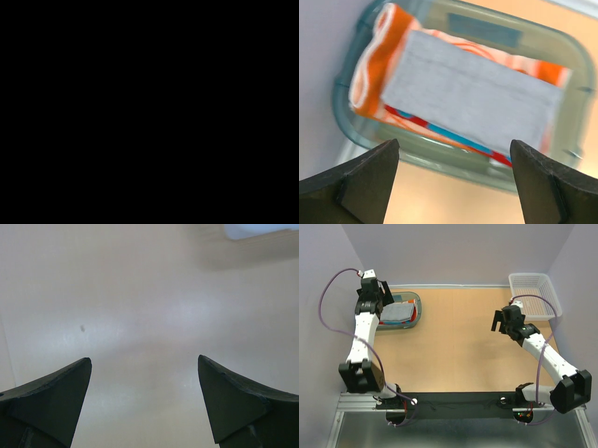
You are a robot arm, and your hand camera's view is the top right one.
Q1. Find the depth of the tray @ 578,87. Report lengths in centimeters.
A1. It's roughly 34.6 cm from the lens.

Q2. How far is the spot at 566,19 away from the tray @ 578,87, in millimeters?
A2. Roughly 187 mm.

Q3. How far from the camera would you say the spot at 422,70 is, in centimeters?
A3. Somewhere near 37.5 cm.

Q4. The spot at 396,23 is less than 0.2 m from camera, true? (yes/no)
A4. no

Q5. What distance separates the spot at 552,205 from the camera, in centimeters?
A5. 7.7 cm or so.

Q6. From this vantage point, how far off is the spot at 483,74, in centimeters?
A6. About 37.3 cm.

